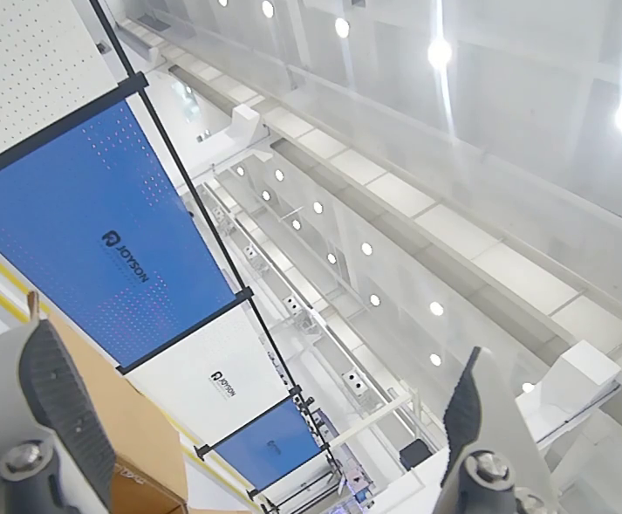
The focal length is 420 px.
Q: Estimate the camera's range to the surface at <542, 308>. Measure in centimetres. Leave out the unit.
A: 695
Q: Determine whether the surface at <4, 131> is positioned farther from the camera than the surface at <157, 477>.
A: Yep.
Q: When you look at this photo, can you tell me which of the two, the surface at <140, 264> or the surface at <420, 312>, is positioned farther away from the camera that took it?
A: surface at <420, 312>
Q: Which is further into the scene, the surface at <236, 459> or the surface at <172, 365>?
A: surface at <236, 459>
